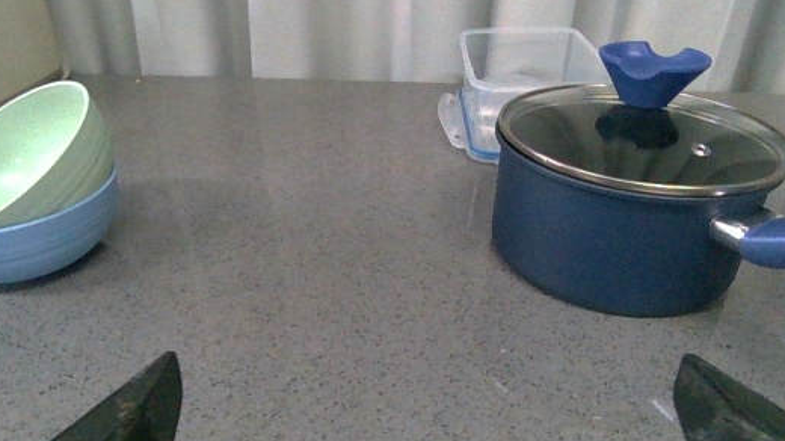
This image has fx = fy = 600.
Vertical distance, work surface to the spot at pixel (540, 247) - 0.033 metres.
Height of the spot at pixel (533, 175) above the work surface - 0.077 metres.
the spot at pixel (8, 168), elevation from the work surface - 0.048 metres.
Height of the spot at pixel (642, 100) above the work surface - 0.114 metres.
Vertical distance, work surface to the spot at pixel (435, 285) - 0.000 metres.
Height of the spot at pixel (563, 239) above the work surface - 0.045 metres.
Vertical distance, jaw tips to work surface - 0.156 metres.
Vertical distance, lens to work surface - 0.226 metres.
